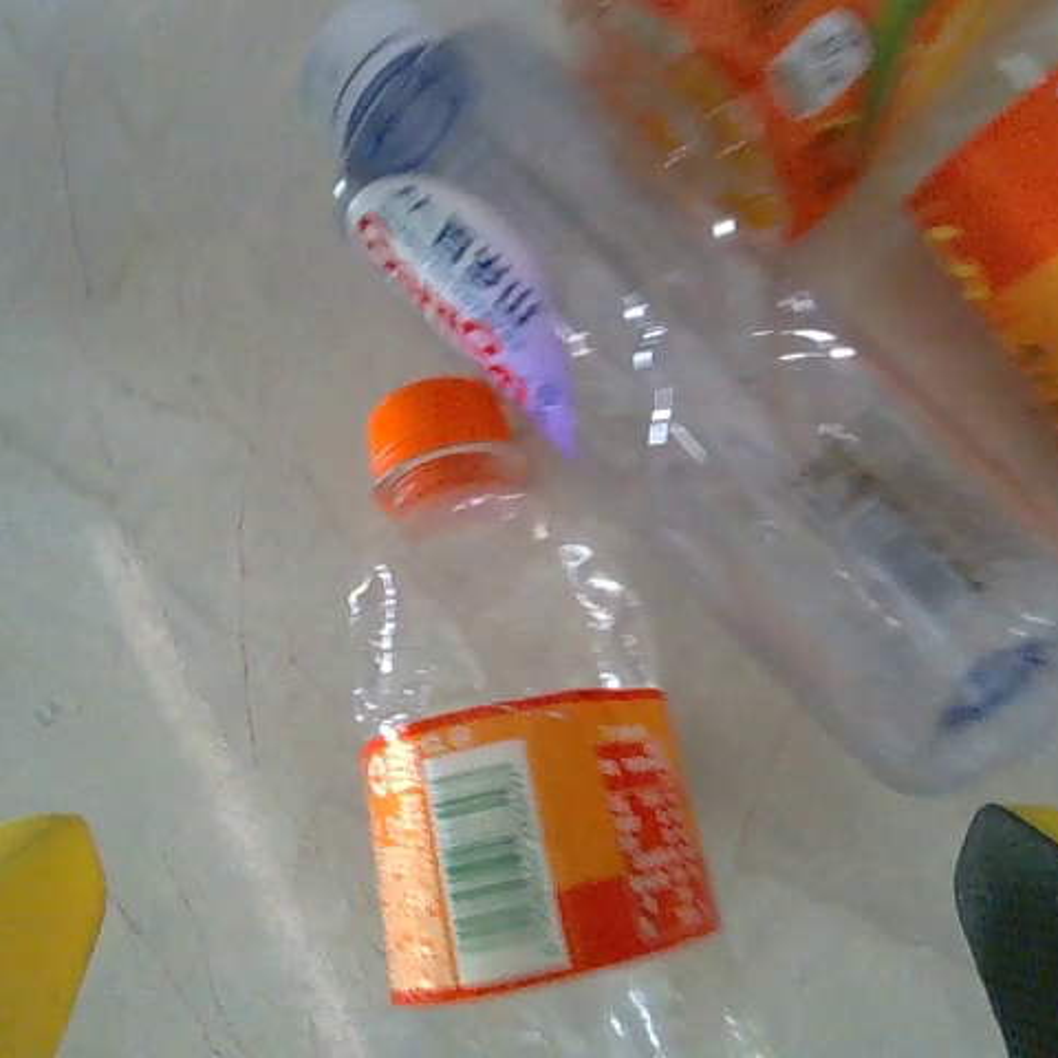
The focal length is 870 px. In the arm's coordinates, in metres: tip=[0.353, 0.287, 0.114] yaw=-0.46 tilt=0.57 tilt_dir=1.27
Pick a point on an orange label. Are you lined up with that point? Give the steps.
Orange label: pixel (538, 854)
Spot straight below the gripper: (556, 790)
Error right in the picture ≈ -0.003 m
Error up in the picture ≈ -0.008 m
Picture right, in the arm's axes = (cos(yaw), sin(yaw)) = (cos(-0.46), sin(-0.46)) = (0.896, -0.444)
Picture up, in the arm's axes = (-sin(yaw), cos(yaw)) = (0.444, 0.896)
Move = error right · picture right + error up · picture up = -0.003 · (0.896, -0.444) + (-0.008) · (0.444, 0.896) = (-0.006, -0.006) m
New position = tip + move = (0.353, 0.287) + (-0.006, -0.006) = (0.347, 0.281) m
Distance to move = √((-0.006)² + (-0.006)²) = 0.008 m
Lined up (within 0.02 m)? 0.008 < 0.02, so yes
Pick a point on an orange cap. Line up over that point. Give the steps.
Orange cap: pixel (430, 417)
Spot straight below the gripper: (556, 790)
Error right in the picture ≈ -0.026 m
Error up in the picture ≈ 0.066 m
Picture right, in the arm's axes = (cos(yaw), sin(yaw)) = (cos(-0.46), sin(-0.46)) = (0.896, -0.444)
Picture up, in the arm's axes = (-sin(yaw), cos(yaw)) = (0.444, 0.896)
Move = error right · picture right + error up · picture up = -0.026 · (0.896, -0.444) + 0.066 · (0.444, 0.896) = (0.006, 0.071) m
New position = tip + move = (0.353, 0.287) + (0.006, 0.071) = (0.359, 0.358) m
Distance to move = √(0.006² + 0.071²) = 0.071 m
Lined up before the move (within 0.02 m)? 0.071 ≥ 0.02, so no
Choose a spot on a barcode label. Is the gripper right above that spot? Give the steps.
Barcode label: pixel (494, 871)
Spot straight below the gripper: (556, 790)
Error right in the picture ≈ -0.009 m
Error up in the picture ≈ -0.011 m
Picture right, in the arm's axes = (cos(yaw), sin(yaw)) = (cos(-0.46), sin(-0.46)) = (0.896, -0.444)
Picture up, in the arm's axes = (-sin(yaw), cos(yaw)) = (0.444, 0.896)
Move = error right · picture right + error up · picture up = -0.009 · (0.896, -0.444) + (-0.011) · (0.444, 0.896) = (-0.013, -0.006) m
New position = tip + move = (0.353, 0.287) + (-0.013, -0.006) = (0.340, 0.281) m
Distance to move = √((-0.013)² + (-0.006)²) = 0.014 m
Lined up (within 0.02 m)? 0.014 < 0.02, so yes
